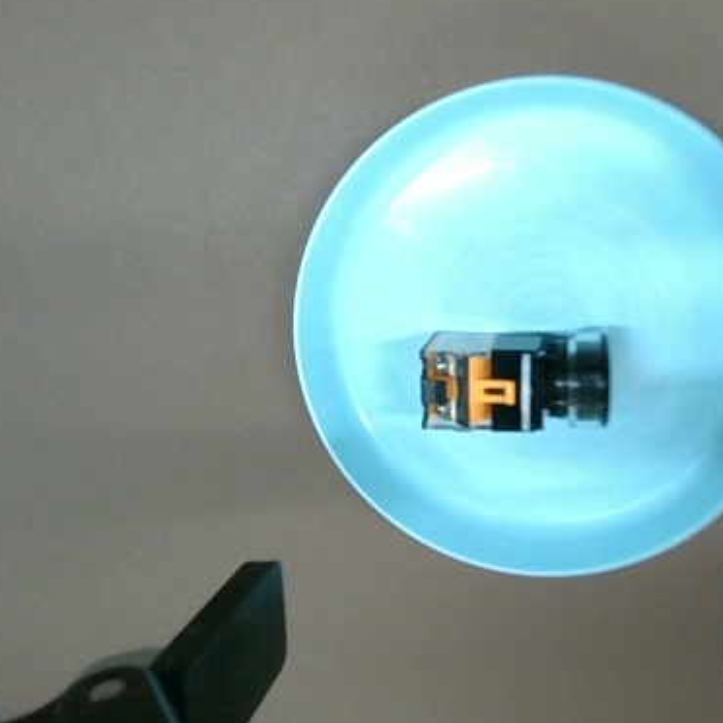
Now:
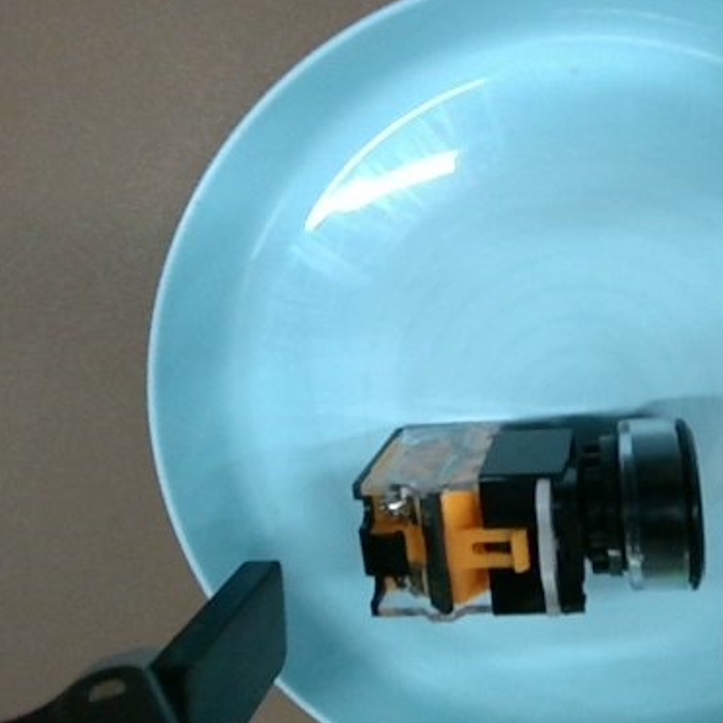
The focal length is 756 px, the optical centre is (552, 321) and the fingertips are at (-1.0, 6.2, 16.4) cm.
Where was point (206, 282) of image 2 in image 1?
[335, 235]
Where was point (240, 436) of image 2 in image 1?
[341, 331]
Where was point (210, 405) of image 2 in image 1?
[327, 308]
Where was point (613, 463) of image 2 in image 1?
[564, 354]
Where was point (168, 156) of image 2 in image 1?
[311, 156]
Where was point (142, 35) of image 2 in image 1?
[305, 85]
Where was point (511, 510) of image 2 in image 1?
[507, 369]
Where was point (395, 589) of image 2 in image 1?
[436, 414]
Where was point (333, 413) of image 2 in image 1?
[398, 320]
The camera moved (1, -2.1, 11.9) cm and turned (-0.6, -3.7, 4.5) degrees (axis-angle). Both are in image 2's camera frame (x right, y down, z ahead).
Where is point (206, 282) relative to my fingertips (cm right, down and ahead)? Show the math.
In image 1: (335, 235)
Lens distortion: small
With the camera's turn undone = (335, 235) rotated by (0.6, 3.7, -4.5) degrees = (380, 244)
Shift in x = 380 - 206 = 174 px
Pixels from centre = 380 - 552 = -172 px
Depth = (focal length * move right - pixels from centre * move ahead) / shift = (756 * 1 - (-172) * 11.9) / 174 = (756 - (-2046.8)) / 174 = 2802.8 / 174 = 16.1 cm
Right of the camera = (x - centre x) * depth / focal length = (206 - 552) * 16.1 / 756 = -7.4 cm
Down from the camera = (y - centre y) * depth / focal length = (282 - 321) * 16.1 / 756 = -0.8 cm
Offset = (right, down, depth) - fingertips = (-7.4, -0.8, 16.1) - (-1.0, 6.2, 16.4) = (-6.4, -7.0, -0.3) cm
Between the fingers? no
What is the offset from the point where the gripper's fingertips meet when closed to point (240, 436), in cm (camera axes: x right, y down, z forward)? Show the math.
In image 1: (341, 331)
Lens distortion: small
With the camera's turn undone = (341, 331) rotated by (0.6, 3.7, -4.5) degrees = (394, 337)
Shift in x = 394 - 240 = 154 px
Pixels from centre = 394 - 552 = -158 px
Depth = (focal length * move right - pixels from centre * move ahead) / shift = (756 * 1 - (-158) * 11.9) / 154 = (756 - (-1880.2)) / 154 = 2636.2 / 154 = 17.1 cm
Right of the camera = (x - centre x) * depth / focal length = (240 - 552) * 17.1 / 756 = -7.1 cm
Down from the camera = (y - centre y) * depth / focal length = (436 - 321) * 17.1 / 756 = 2.6 cm
Offset = (right, down, depth) - fingertips = (-7.1, 2.6, 17.1) - (-1.0, 6.2, 16.4) = (-6.1, -3.6, 0.7) cm
Between the fingers? no
